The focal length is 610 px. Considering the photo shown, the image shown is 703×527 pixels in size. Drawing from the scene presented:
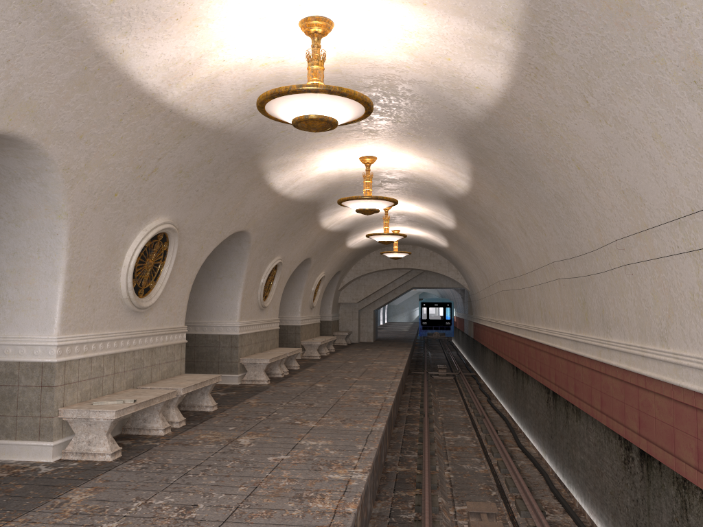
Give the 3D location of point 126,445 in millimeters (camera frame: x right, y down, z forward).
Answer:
(-2475, 2007, 6703)

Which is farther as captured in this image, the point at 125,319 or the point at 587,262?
the point at 125,319

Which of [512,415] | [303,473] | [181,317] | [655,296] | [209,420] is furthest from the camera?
[512,415]

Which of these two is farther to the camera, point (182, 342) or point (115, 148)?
point (182, 342)

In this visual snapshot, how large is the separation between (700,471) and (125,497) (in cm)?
435

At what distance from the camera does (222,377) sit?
1199cm

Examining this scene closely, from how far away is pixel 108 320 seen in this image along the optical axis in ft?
23.2

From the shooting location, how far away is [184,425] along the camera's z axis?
783 cm

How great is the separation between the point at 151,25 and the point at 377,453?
4.75m

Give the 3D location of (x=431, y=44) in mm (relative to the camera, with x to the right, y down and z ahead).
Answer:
(704, -1924, 5356)

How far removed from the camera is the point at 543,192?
23.2 feet

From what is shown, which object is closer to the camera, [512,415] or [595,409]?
[595,409]

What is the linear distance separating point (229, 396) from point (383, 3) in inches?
293

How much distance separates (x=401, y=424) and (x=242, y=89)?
907 centimetres

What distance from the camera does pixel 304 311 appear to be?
60.7 feet

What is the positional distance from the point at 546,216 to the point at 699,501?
152 inches

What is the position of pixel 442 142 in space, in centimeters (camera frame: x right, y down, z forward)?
(123, -164, 826)

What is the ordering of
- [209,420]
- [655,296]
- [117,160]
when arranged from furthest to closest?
1. [209,420]
2. [117,160]
3. [655,296]

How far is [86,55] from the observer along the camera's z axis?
15.2 ft

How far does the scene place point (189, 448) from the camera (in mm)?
6600

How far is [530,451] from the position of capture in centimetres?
1096

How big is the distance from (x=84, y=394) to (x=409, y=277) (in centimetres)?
2001

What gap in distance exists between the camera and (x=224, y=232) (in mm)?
9832
